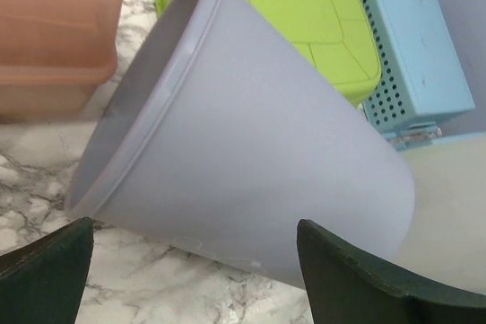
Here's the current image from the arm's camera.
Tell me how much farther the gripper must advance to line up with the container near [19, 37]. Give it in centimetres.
16.8 cm

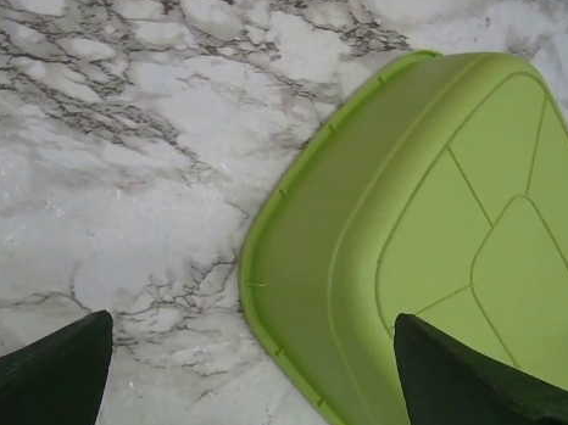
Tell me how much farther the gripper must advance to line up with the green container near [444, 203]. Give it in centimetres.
11.8 cm

